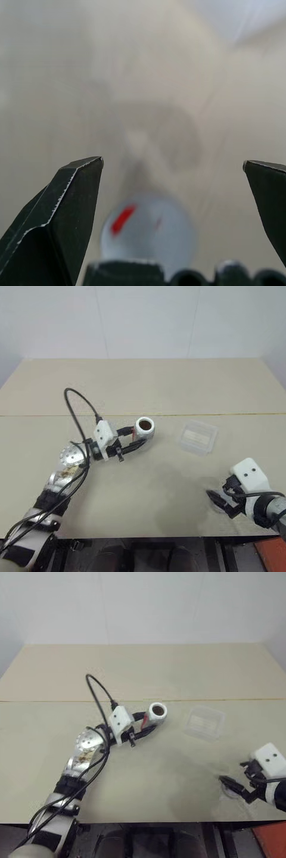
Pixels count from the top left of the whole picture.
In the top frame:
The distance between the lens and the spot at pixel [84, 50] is 16.2cm.
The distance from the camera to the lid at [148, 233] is 13.0cm.
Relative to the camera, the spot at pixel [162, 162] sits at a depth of 14.3cm.
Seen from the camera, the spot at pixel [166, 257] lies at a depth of 12.6cm.
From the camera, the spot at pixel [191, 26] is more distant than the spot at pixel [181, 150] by 2.5cm.
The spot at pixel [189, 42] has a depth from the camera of 16.7cm.
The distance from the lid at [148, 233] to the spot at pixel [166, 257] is 1.6cm.
